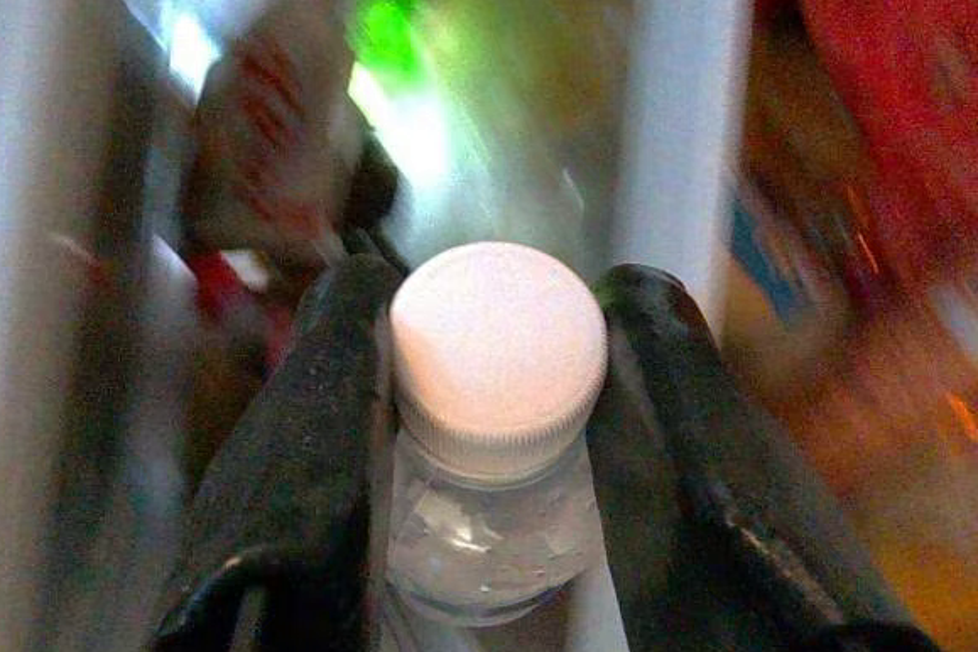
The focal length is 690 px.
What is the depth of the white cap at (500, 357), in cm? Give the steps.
Actual size: about 3.0 cm
Edge pixels: (492, 241), (509, 479)
Size in pixels = sqrt((509 - 492)^2 + (479 - 241)^2) = 239 px
Distance = focal length * actual size / size in pixels = 690 * 3.0 / 239 = 8.7 cm
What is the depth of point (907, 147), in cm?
26.4
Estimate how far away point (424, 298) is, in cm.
8.7
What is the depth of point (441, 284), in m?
0.09
